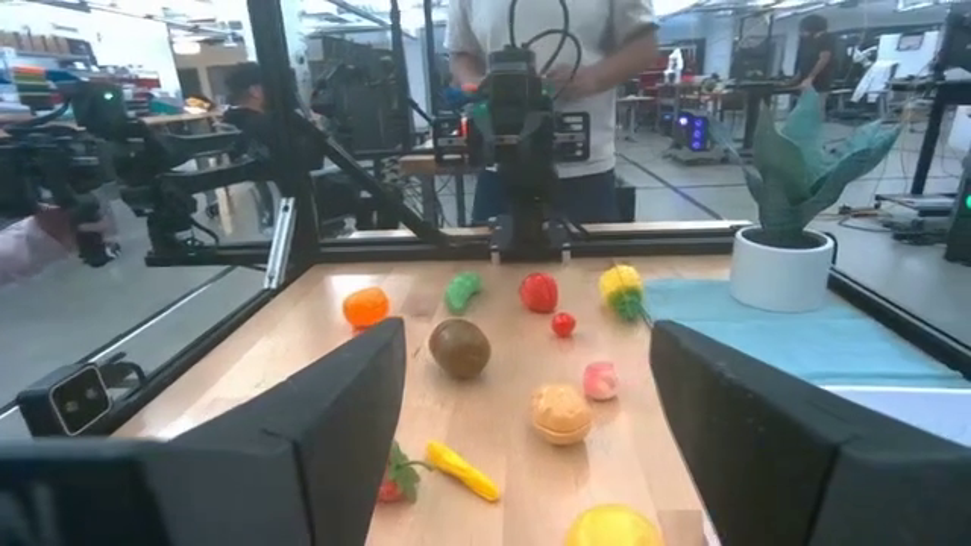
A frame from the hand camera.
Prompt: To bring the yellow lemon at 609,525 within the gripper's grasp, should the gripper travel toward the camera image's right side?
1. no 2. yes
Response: 2

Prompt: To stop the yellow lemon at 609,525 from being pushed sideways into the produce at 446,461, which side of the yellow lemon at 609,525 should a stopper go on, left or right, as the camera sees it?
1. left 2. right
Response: 1

